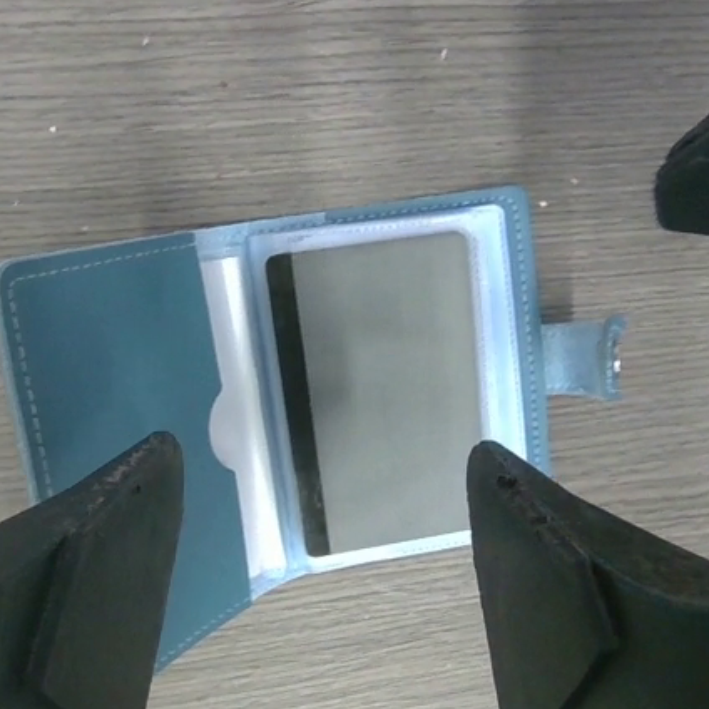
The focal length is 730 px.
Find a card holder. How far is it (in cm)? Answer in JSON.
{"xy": [321, 341], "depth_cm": 19.2}
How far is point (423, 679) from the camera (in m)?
0.235
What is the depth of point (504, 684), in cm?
11.7
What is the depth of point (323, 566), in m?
0.206
